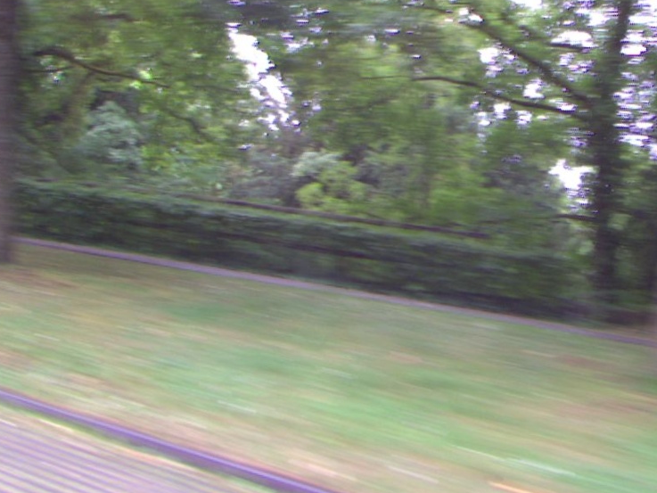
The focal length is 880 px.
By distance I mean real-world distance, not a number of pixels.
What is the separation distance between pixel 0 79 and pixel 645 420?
7.81 m

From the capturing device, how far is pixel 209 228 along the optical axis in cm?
1622

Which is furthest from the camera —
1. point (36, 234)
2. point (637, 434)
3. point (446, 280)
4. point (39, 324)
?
point (36, 234)

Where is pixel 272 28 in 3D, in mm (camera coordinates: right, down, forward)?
(-626, -2390, 10084)

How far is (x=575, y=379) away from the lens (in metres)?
7.21

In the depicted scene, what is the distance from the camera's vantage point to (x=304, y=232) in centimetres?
1528

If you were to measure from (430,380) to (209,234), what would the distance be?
9.91 m

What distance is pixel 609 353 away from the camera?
9.53 m

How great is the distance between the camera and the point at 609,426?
5988 millimetres

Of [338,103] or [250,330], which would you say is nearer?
[250,330]

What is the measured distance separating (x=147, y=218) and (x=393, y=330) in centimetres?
1020

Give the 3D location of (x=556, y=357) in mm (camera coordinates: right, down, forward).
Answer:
(2208, 1026, 8361)

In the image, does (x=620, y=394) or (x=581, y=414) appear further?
(x=620, y=394)

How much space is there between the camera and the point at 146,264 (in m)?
13.0

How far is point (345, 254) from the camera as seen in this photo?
1545 centimetres

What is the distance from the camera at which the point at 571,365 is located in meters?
7.78

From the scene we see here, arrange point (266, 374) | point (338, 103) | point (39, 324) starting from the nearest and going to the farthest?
point (266, 374) → point (39, 324) → point (338, 103)

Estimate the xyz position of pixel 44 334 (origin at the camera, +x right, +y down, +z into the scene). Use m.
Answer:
(-2.41, 0.73, 7.69)

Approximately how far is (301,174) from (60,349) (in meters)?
28.5

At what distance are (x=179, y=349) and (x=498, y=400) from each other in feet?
8.77

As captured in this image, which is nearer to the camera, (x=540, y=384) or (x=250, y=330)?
(x=540, y=384)

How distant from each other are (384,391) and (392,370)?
2.37 ft

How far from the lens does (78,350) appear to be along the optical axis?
283 inches
